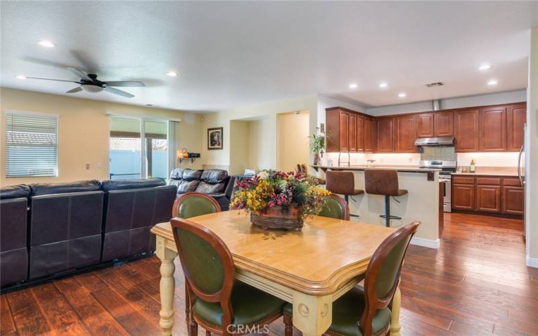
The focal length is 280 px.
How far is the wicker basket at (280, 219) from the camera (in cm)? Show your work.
Opposite edges: (250, 218), (303, 218)
Physical span: about 30.9 cm
Span in the image = 303 - 250 = 53 px
Distance = focal length * physical span / span in the image = 280 * 30.9 / 53 = 163.2 cm
